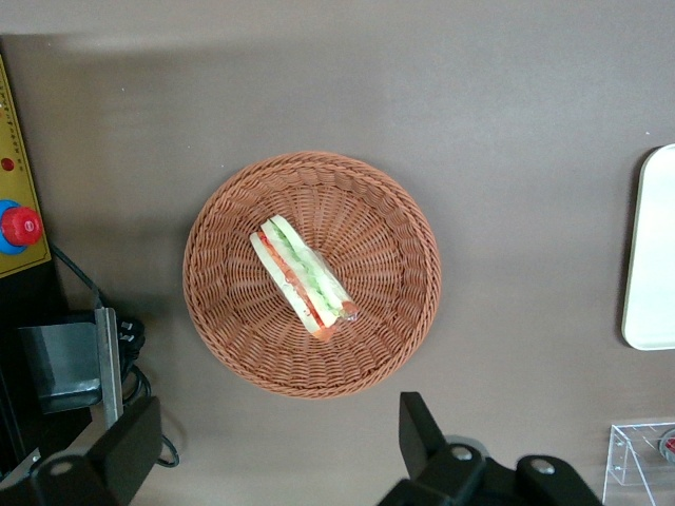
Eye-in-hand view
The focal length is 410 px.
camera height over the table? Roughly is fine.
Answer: 50 cm
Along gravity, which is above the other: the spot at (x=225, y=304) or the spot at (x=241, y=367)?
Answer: the spot at (x=241, y=367)
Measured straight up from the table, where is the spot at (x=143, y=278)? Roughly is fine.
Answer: 0 cm
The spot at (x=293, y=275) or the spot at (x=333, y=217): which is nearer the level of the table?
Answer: the spot at (x=333, y=217)
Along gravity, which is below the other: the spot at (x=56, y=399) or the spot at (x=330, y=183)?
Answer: the spot at (x=330, y=183)
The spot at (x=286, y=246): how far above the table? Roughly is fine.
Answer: 6 cm
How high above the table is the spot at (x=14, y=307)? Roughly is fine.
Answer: 9 cm
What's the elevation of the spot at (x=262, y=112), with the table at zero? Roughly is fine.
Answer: 0 cm
